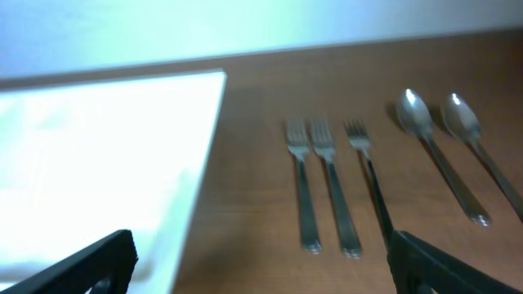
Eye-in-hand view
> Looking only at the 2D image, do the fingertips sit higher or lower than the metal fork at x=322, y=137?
Lower
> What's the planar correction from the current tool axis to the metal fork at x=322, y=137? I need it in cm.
8.3 cm right and 6.6 cm down
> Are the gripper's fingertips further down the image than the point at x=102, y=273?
No
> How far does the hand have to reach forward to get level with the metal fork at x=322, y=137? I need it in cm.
About 25.7 cm
